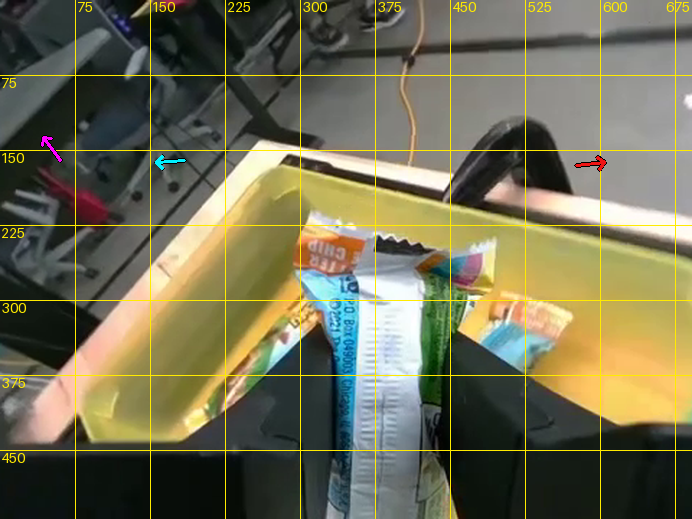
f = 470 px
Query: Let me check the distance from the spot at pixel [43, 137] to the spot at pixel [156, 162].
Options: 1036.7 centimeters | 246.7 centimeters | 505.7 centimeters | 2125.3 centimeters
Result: 246.7 centimeters
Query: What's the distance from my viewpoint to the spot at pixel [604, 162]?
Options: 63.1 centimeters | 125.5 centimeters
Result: 125.5 centimeters
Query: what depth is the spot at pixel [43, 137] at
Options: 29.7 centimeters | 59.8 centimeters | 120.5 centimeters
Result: 59.8 centimeters
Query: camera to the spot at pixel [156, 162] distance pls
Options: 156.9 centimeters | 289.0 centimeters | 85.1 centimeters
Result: 289.0 centimeters
